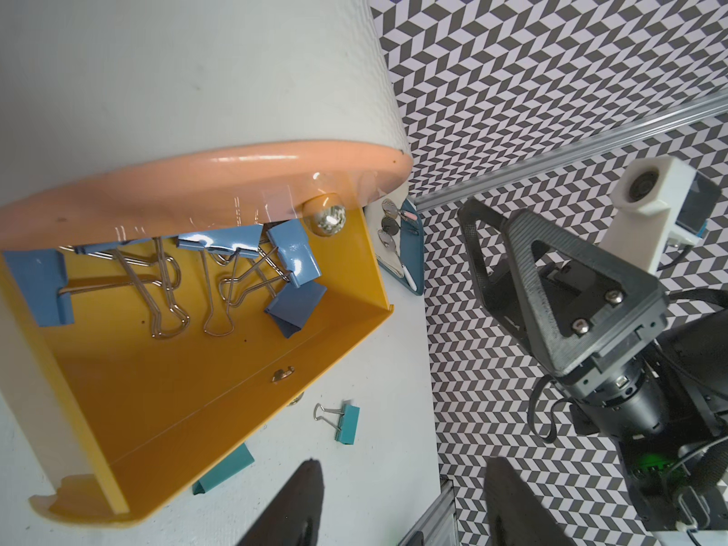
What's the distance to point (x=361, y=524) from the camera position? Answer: ~461 mm
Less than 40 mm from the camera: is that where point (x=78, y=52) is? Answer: No
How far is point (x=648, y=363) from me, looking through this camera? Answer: ~199 mm
